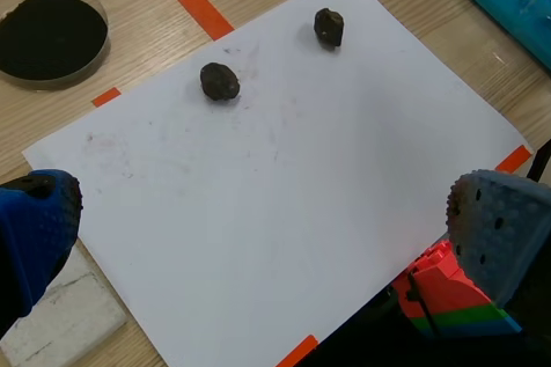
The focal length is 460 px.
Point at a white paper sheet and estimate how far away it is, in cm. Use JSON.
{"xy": [243, 222], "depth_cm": 29.0}
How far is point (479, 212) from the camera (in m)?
0.10
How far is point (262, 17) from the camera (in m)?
0.35
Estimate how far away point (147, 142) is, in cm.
30.4
